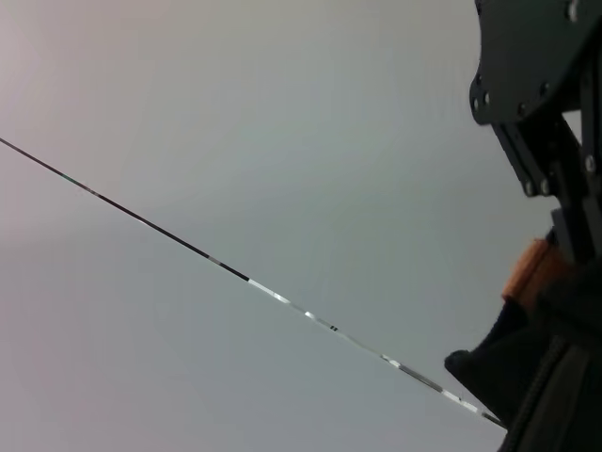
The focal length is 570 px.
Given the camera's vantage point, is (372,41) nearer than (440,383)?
No

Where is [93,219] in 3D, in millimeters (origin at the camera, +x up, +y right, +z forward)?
(9, -227, 649)

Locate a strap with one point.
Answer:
(527, 271)

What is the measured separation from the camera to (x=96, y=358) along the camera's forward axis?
60.5 cm

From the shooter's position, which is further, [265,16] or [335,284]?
[265,16]

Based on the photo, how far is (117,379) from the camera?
23.39 inches

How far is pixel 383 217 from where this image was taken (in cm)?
58.7

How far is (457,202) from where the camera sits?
1.890 ft

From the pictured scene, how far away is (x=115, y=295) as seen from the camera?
620 millimetres

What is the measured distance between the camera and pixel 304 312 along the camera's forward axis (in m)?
0.577

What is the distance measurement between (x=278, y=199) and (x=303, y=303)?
0.116 meters

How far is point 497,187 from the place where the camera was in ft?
1.878

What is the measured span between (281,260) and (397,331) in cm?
13.7

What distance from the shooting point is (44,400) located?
0.602m

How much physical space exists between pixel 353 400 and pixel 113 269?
29.2cm

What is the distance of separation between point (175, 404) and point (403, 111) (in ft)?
1.259

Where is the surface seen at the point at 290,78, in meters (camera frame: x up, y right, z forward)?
(0.169, -0.006, 0.648)
